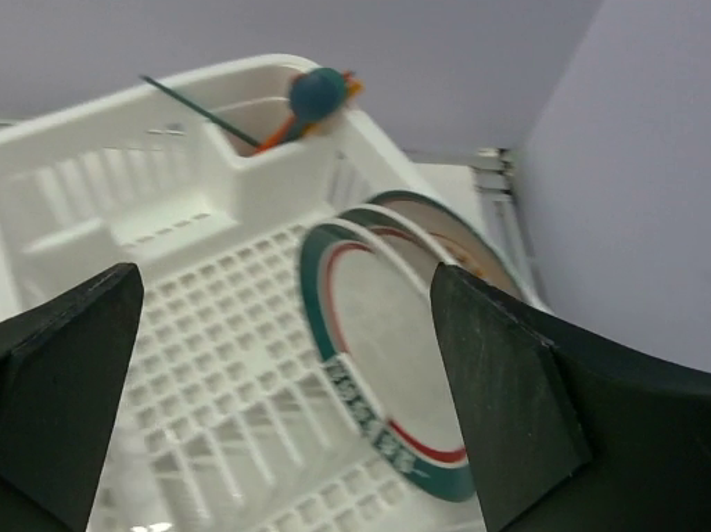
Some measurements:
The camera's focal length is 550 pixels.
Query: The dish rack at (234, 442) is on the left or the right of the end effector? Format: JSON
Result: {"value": "left"}
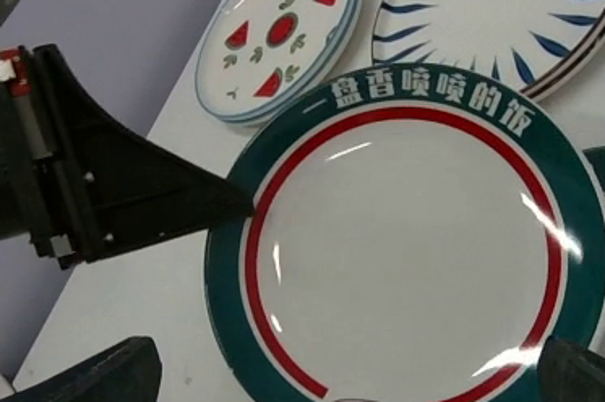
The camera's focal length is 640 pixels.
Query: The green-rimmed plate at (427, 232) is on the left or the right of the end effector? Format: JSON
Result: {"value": "right"}
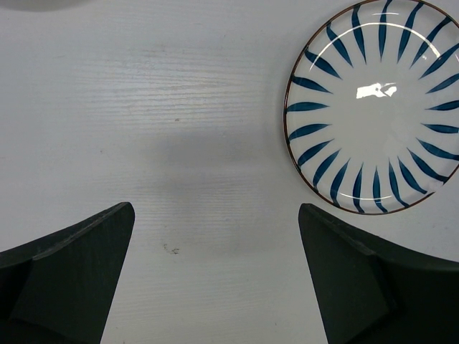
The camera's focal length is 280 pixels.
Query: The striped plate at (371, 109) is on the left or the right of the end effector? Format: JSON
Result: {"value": "right"}
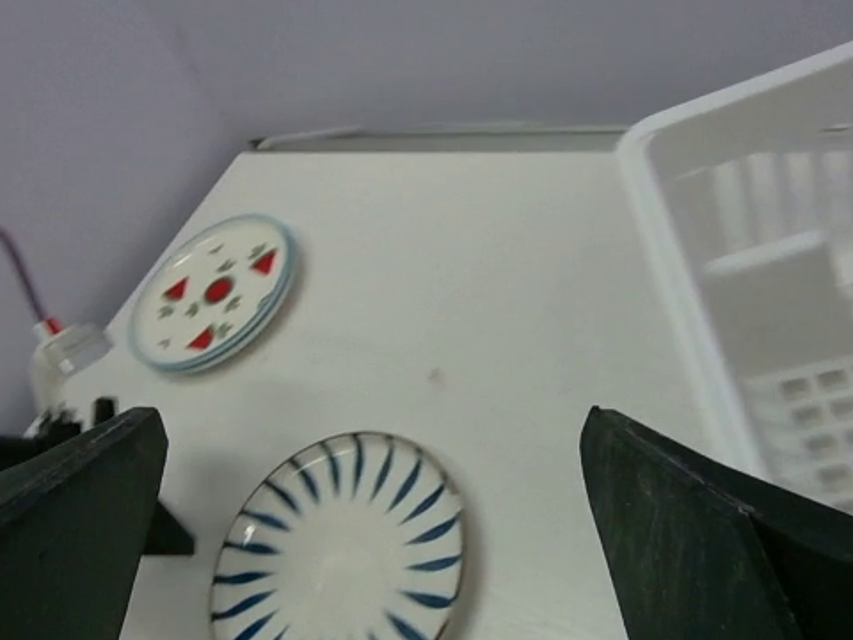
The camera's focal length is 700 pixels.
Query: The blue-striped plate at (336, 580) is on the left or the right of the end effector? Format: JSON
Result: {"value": "left"}
